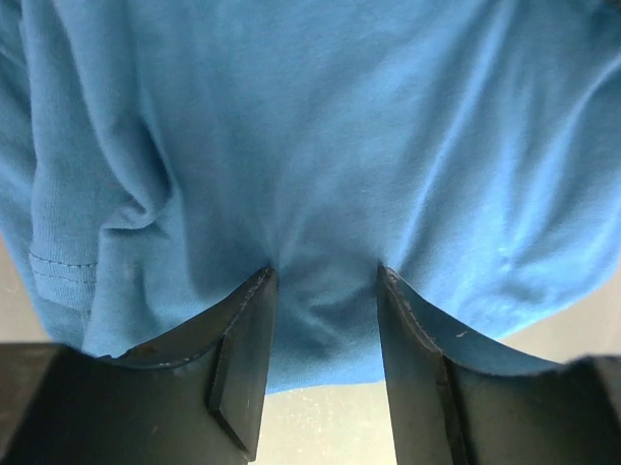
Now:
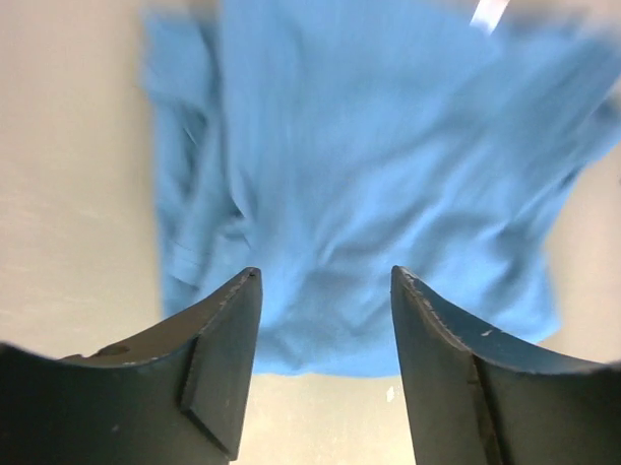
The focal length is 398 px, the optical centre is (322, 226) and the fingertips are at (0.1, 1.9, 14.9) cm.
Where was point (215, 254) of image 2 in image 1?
[100, 263]
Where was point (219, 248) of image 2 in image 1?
[102, 254]
